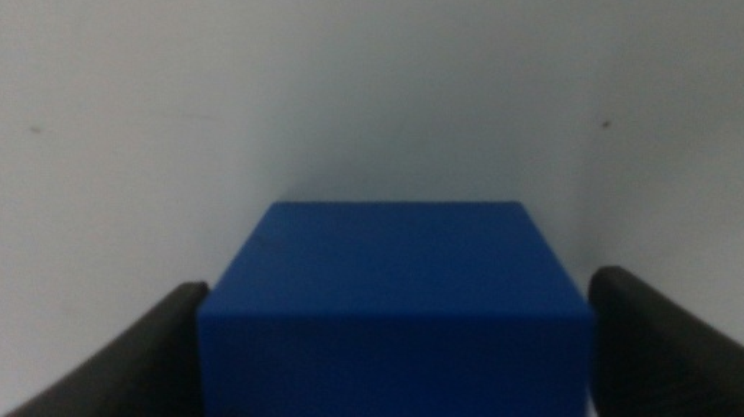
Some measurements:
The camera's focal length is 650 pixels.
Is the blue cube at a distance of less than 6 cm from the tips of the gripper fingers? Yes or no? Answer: yes
